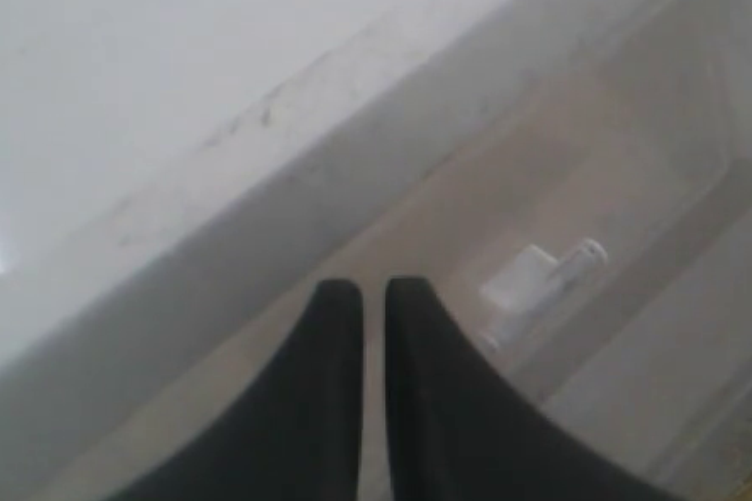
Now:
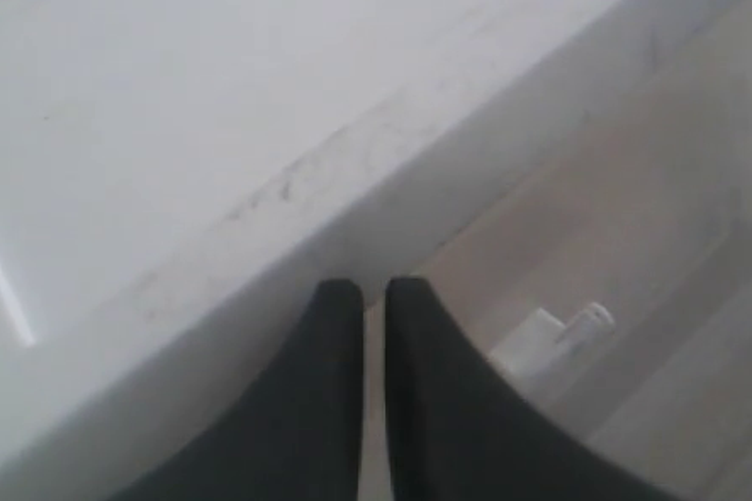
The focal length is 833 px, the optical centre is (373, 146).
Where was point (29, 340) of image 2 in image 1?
[1, 267]
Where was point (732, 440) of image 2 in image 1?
[721, 379]
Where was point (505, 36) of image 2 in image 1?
out of view
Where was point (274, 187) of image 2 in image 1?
[254, 113]
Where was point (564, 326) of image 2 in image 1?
[557, 263]
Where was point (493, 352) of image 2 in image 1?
[485, 288]
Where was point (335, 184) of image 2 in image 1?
[317, 108]
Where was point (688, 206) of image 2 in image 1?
[683, 142]
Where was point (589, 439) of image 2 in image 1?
[578, 375]
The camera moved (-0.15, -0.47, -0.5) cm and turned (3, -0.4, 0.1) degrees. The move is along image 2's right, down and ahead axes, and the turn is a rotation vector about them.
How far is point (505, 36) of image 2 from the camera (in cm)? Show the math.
In image 1: out of view, so can't triangulate
Depth ≈ 14.3 cm
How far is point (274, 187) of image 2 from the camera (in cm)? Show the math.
In image 1: (254, 113)
Lens distortion: small
Corrected for the turn = (254, 113) rotated by (-3, 0.4, -0.1) degrees = (260, 157)
Shift in y = 157 − 187 = -30 px
Pixels from centre = 157 − 146 = 11 px
Depth = (focal length × move down − pixels from centre × move ahead) ÷ shift = (833 × (-0.47) − 11 × (-0.5)) ÷ (-30) = (-391.51 − (-5.5)) ÷ (-30) = -386.01 ÷ (-30) = 12.9 cm
